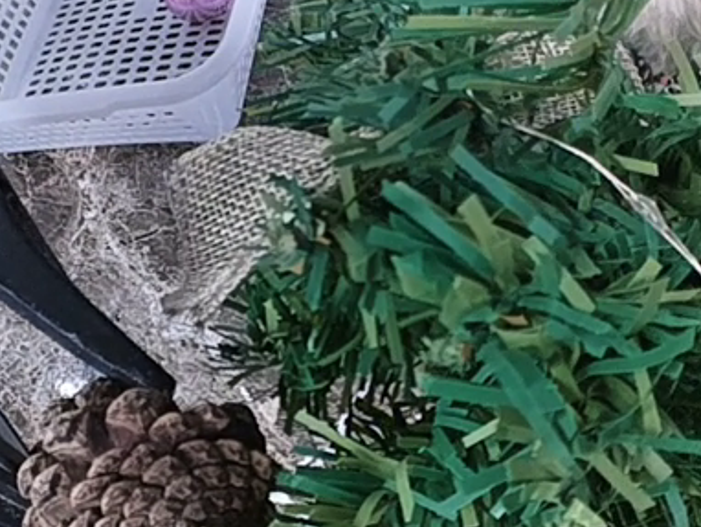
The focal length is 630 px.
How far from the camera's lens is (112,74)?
409 millimetres

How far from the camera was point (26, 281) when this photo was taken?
3.59 inches

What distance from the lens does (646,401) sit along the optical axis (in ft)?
0.221

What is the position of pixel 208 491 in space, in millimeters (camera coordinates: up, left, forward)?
(-34, 22, 90)

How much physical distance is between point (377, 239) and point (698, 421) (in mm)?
52

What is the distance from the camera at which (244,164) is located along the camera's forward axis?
12.7 cm

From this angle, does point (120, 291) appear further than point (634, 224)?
Yes

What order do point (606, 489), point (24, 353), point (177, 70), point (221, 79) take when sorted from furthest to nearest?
point (177, 70) → point (24, 353) → point (221, 79) → point (606, 489)

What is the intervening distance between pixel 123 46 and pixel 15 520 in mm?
397

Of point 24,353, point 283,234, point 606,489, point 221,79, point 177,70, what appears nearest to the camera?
point 606,489

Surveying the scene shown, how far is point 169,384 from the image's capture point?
0.103m

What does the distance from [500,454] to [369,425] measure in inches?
1.27

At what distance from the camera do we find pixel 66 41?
0.434 metres

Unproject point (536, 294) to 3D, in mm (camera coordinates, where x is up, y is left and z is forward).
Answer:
(-3, -22, 71)

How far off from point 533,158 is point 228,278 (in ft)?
0.202

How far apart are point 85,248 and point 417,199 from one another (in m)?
0.340

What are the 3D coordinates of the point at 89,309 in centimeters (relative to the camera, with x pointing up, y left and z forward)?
(-0.7, 4.3, 9.7)

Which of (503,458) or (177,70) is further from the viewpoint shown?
(177,70)

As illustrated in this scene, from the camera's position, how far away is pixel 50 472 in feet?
0.283

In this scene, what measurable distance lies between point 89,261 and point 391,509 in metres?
0.323

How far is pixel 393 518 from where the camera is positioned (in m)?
0.093

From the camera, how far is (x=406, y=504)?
90 millimetres
